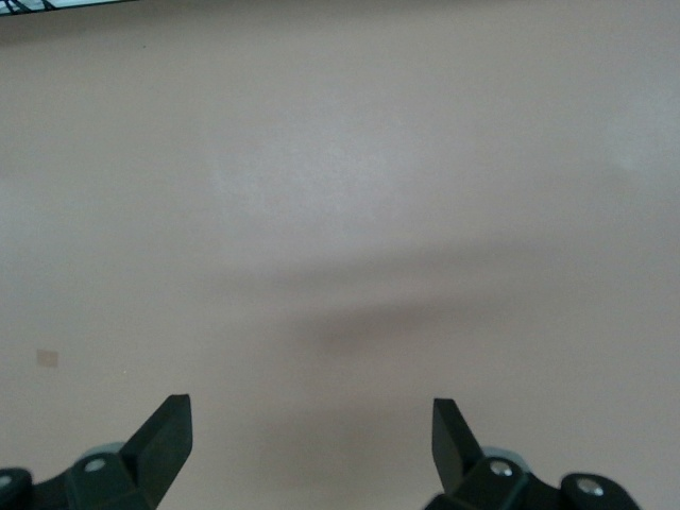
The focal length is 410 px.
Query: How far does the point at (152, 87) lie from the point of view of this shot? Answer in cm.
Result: 54.2 cm from the camera.
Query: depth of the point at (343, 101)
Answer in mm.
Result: Somewhere near 539 mm.
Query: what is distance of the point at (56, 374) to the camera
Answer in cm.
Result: 58.0 cm, roughly.
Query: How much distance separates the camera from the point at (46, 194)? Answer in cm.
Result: It's about 55.7 cm away.
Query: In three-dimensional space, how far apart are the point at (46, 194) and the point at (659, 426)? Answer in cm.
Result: Straight line: 90.8 cm.
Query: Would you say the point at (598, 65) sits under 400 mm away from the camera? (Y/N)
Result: N
